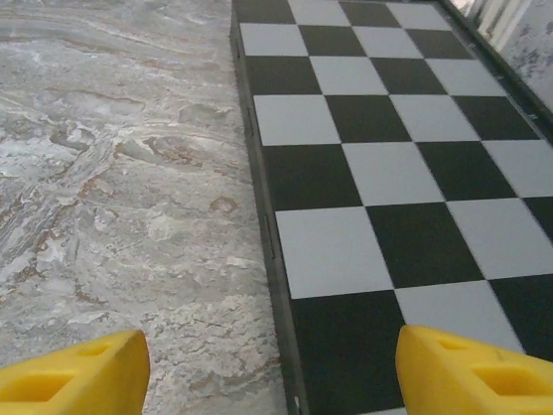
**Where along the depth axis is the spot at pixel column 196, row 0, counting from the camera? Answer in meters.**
0.346 meters.

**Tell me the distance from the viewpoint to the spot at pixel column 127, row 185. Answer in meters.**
0.216 meters.

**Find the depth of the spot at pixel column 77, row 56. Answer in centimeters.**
27.8 centimeters.

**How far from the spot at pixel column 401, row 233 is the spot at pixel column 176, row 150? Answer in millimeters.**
144 millimeters.

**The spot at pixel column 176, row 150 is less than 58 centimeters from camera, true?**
Yes.

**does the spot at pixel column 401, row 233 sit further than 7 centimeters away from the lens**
Yes.

